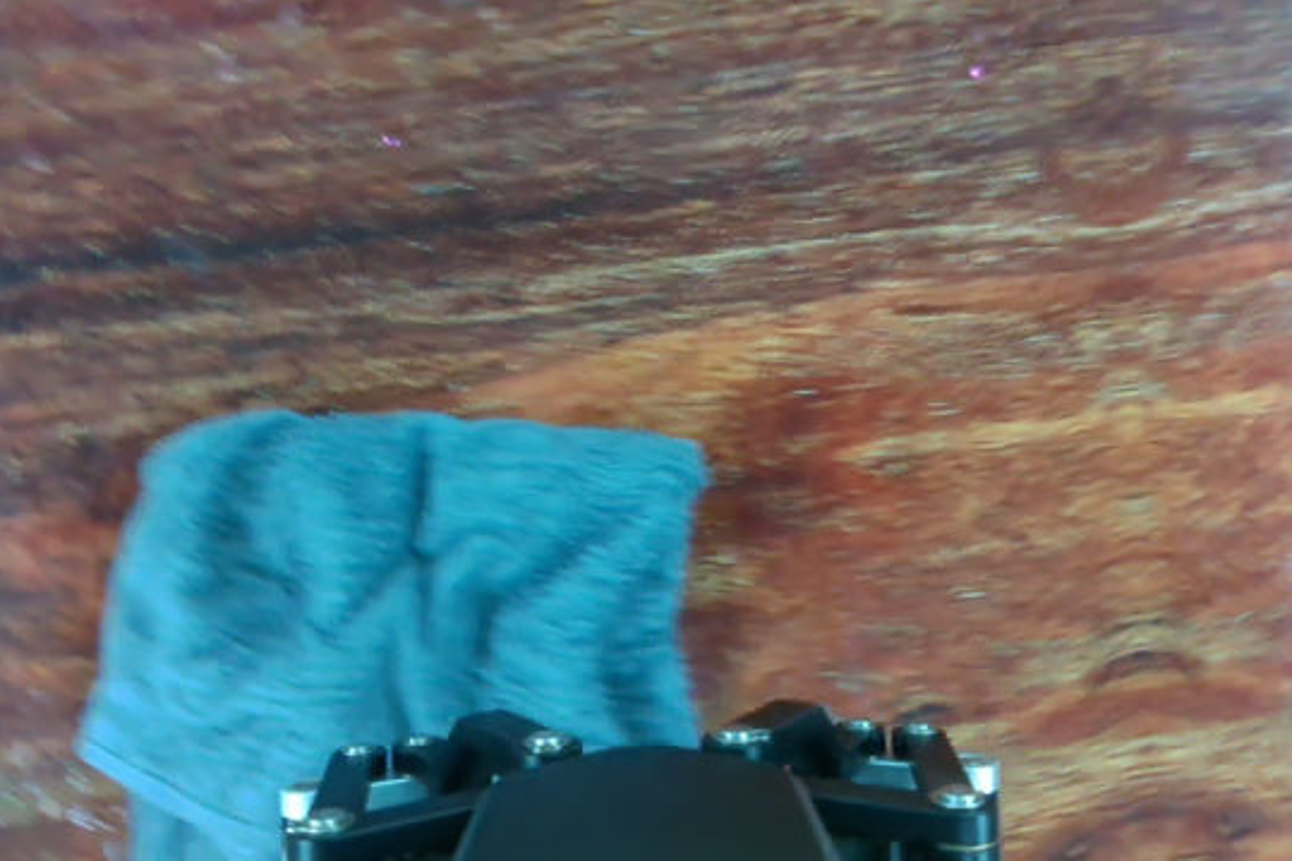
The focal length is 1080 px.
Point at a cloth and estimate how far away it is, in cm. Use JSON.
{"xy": [396, 572], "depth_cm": 31.8}
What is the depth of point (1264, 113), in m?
0.347
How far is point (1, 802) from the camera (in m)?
0.348
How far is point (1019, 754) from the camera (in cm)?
36.2
